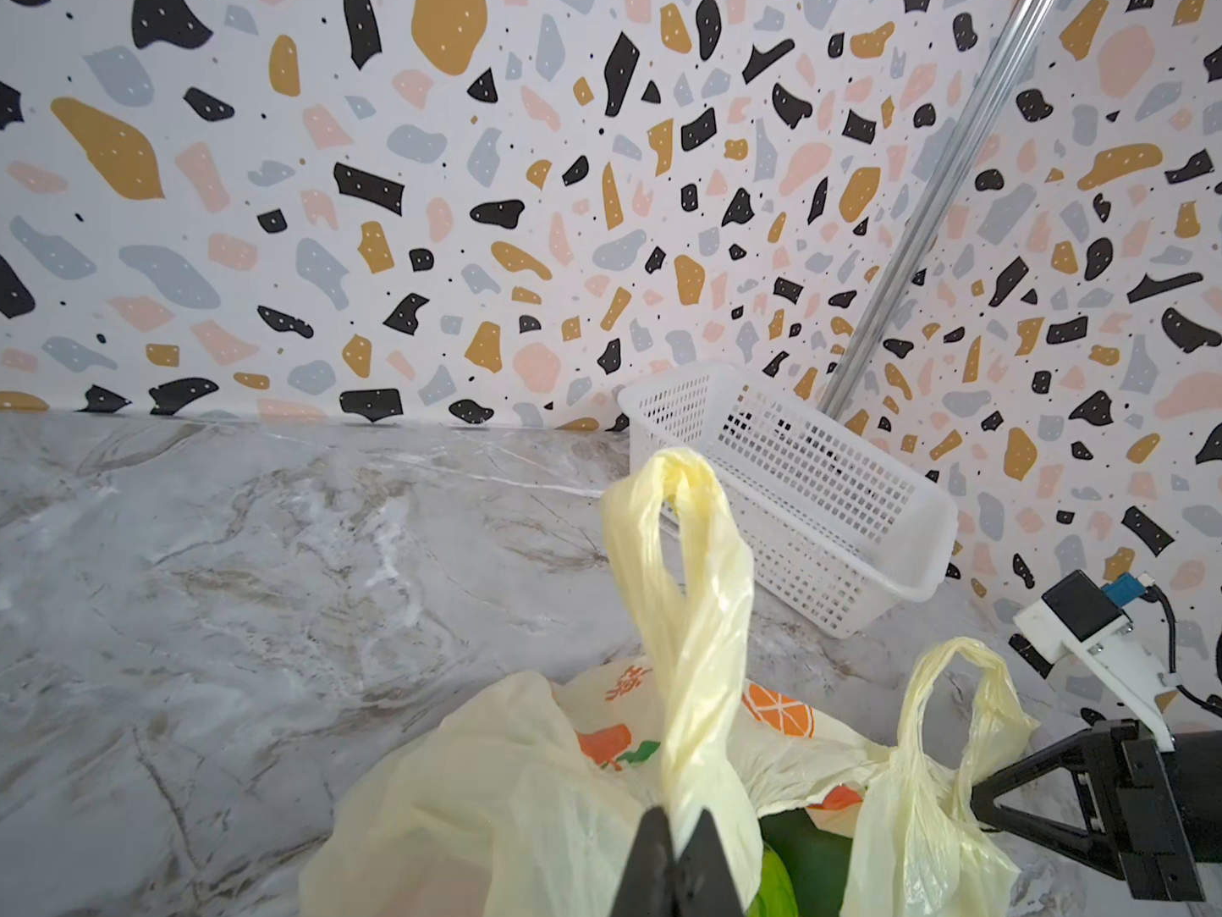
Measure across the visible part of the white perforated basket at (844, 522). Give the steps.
Actual span ≈ 34.4 cm
Opposite edges: (621, 391), (932, 592)
Span in the image = √((932 - 621)² + (592 - 391)²) = 370 px
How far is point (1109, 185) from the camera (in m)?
0.641
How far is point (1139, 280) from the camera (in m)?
0.628
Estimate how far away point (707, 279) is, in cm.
69.9
